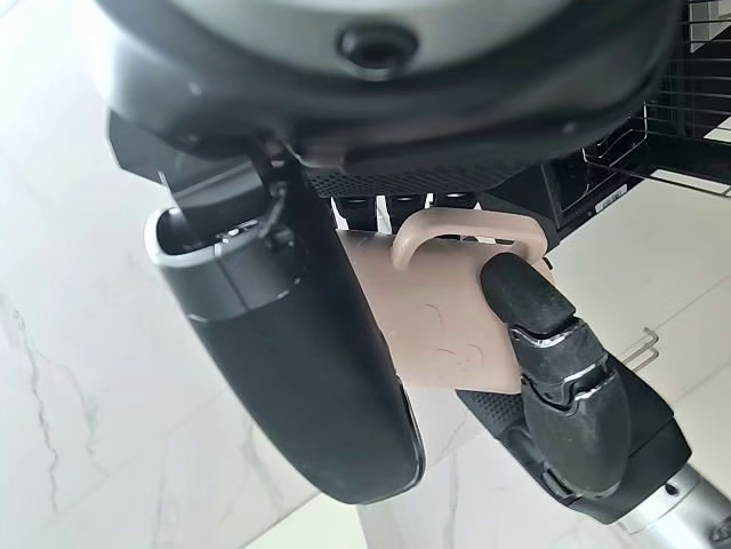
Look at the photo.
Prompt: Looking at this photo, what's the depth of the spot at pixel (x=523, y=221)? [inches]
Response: It's roughly 6.0 in from the lens.

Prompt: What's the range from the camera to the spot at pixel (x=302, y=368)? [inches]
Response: It's 2.7 in away.

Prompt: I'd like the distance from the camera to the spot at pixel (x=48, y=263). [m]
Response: It's 0.728 m away.

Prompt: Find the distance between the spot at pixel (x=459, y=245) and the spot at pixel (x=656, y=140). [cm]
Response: Approximately 49.5 cm.

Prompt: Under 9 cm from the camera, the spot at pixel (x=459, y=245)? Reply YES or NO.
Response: NO

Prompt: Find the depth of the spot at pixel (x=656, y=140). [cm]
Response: About 46.3 cm from the camera.

